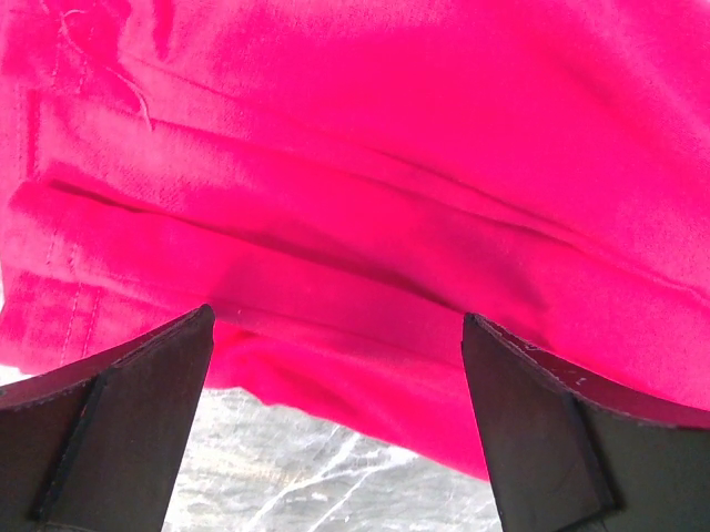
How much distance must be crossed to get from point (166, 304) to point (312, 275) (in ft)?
0.180

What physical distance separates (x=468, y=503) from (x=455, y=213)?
0.167 m

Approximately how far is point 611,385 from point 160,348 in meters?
0.103

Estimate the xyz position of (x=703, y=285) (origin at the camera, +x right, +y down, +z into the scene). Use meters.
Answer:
(0.143, 0.007, 0.175)

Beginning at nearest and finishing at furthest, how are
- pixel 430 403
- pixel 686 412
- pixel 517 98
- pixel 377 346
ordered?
pixel 686 412, pixel 517 98, pixel 377 346, pixel 430 403

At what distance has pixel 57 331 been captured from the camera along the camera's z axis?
0.531ft

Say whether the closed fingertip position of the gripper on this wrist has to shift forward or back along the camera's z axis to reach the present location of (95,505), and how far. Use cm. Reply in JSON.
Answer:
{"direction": "back", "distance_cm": 6.6}

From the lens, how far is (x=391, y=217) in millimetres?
163

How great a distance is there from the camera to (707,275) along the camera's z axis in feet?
0.566

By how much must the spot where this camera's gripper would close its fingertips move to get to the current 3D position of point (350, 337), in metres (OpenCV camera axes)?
(0.005, 0.009, 0.021)

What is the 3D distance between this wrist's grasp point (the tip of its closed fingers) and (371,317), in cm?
2.5

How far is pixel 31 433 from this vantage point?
0.219 ft

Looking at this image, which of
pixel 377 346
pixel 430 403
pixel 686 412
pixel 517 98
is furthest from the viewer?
pixel 430 403

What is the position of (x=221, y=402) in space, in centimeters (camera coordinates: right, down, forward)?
(-6.0, 6.1, 19.8)

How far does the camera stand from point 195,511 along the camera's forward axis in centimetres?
22.8

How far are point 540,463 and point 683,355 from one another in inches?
6.05

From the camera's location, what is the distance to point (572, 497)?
7.3 cm

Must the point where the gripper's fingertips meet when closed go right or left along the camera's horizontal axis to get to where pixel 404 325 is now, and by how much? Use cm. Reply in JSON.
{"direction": "right", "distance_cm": 2.6}

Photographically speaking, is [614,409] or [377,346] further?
[377,346]

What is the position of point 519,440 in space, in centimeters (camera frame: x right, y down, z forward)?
(3.7, 3.8, 9.6)

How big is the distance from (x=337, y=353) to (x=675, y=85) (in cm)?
15.1

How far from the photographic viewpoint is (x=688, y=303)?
0.182 m

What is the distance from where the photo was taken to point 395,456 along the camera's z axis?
0.217 meters

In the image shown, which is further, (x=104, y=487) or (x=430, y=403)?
(x=430, y=403)

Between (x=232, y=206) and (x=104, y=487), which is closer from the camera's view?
(x=104, y=487)

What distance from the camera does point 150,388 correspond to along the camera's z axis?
0.343 feet

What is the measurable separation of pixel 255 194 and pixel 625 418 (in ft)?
0.422
